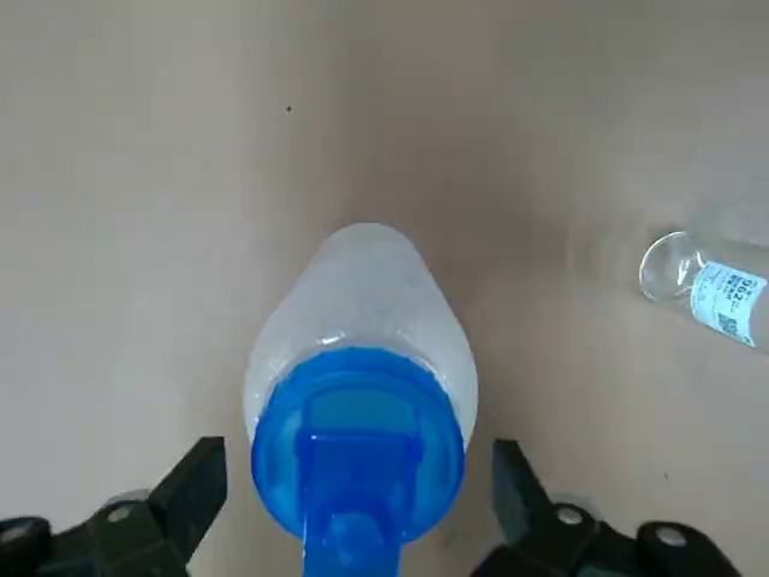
[request] In the gripper frame, how far must I translate up or down so I'm aligned with the blue-capped bottle at 357,350?
[reply] up: 3.7 cm
